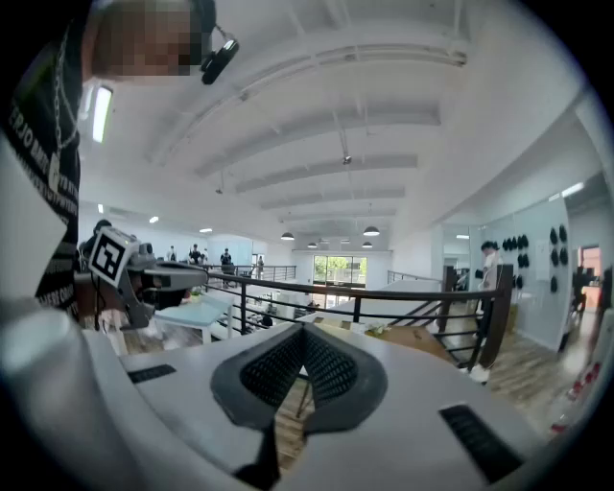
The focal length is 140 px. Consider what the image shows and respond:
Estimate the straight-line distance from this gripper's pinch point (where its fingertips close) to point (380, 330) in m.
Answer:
1.136

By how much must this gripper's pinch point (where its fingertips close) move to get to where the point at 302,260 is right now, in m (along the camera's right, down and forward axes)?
(-0.165, 0.439, 6.834)

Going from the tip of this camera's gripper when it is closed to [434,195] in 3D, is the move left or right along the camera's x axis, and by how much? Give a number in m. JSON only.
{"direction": "right", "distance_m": 2.646}

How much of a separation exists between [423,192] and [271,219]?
5449mm

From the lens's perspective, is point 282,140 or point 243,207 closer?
point 282,140

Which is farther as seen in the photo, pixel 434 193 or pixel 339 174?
pixel 339 174

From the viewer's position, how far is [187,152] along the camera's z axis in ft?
7.944

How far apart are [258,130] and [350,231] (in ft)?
17.413

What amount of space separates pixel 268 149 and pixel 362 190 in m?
3.262

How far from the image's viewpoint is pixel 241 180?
13.680 ft

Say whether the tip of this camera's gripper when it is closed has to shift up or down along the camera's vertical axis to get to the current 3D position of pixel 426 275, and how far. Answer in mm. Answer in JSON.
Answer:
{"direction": "down", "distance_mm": 613}

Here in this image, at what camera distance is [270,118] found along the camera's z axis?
199.1cm

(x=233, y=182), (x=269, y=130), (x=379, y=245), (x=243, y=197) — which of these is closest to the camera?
(x=269, y=130)

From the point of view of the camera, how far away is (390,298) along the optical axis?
1167mm

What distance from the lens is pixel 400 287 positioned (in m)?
2.383

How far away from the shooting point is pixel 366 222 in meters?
6.274

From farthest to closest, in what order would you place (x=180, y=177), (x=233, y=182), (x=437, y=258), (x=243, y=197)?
(x=243, y=197) > (x=233, y=182) > (x=180, y=177) > (x=437, y=258)

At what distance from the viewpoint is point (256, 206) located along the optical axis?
556.2 cm

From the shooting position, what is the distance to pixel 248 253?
578.4 centimetres

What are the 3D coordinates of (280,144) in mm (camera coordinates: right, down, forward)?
(-498, -2060, 2428)

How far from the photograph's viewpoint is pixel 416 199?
3.202m

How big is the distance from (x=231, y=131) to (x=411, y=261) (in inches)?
234.98

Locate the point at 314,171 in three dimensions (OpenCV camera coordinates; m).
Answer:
(0.216, -2.152, 3.649)

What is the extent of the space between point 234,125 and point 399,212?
566.7 centimetres

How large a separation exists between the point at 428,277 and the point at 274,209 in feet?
19.195

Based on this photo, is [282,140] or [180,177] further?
[180,177]

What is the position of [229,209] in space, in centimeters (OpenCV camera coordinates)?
(-273.2, -145.7, 473.4)
